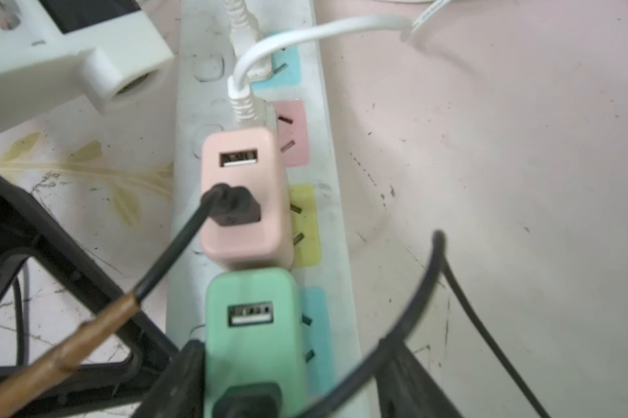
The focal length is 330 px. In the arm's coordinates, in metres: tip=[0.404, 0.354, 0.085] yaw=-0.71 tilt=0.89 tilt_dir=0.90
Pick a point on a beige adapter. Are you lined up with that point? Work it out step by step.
Beige adapter: pixel (239, 153)
Where the gripper would land if lowered straight down: (291, 356)
Offset right in the picture ≈ -0.016 m
Offset up in the picture ≈ 0.054 m
Picture right, in the arm's axes = (cos(yaw), sin(yaw)) = (cos(-0.71), sin(-0.71)) = (0.758, -0.652)
Picture up, in the arm's axes = (-sin(yaw), cos(yaw)) = (0.652, 0.758)
Move = offset right · picture right + offset up · picture up = -0.016 · (0.758, -0.652) + 0.054 · (0.652, 0.758) = (0.023, 0.051) m
Goal = tip + move = (0.404, 0.354) + (0.023, 0.051) = (0.427, 0.405) m
Distance to move = √(0.023² + 0.051²) = 0.056 m
Lined up (within 0.02 m)? 0.056 ≥ 0.02, so no
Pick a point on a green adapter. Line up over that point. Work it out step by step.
Green adapter: pixel (256, 367)
Where the gripper would land if lowered straight down: (291, 356)
Offset right in the picture ≈ -0.009 m
Offset up in the picture ≈ -0.001 m
Picture right, in the arm's axes = (cos(yaw), sin(yaw)) = (cos(-0.71), sin(-0.71)) = (0.758, -0.652)
Picture up, in the arm's axes = (-sin(yaw), cos(yaw)) = (0.652, 0.758)
Move = offset right · picture right + offset up · picture up = -0.009 · (0.758, -0.652) + (-0.001) · (0.652, 0.758) = (-0.007, 0.005) m
Goal = tip + move = (0.404, 0.354) + (-0.007, 0.005) = (0.397, 0.359) m
Distance to move = √((-0.007)² + 0.005²) = 0.009 m
Lined up already (within 0.02 m)? 0.009 < 0.02, so yes
